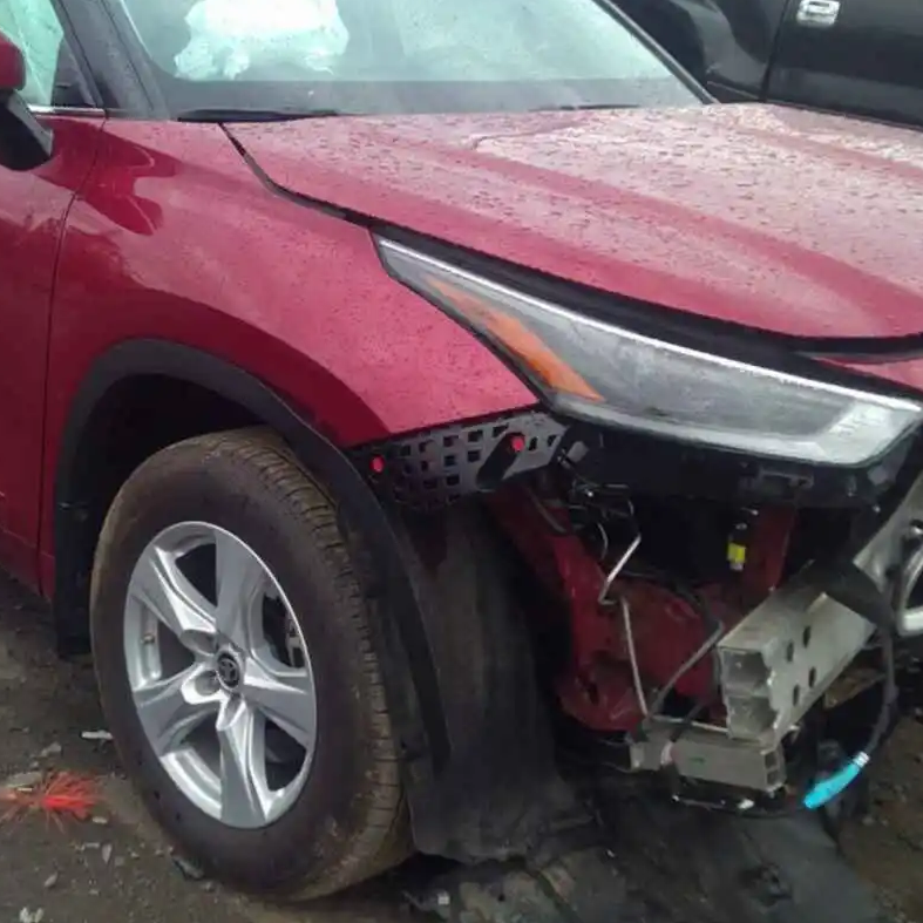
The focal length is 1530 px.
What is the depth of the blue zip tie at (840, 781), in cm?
237.7
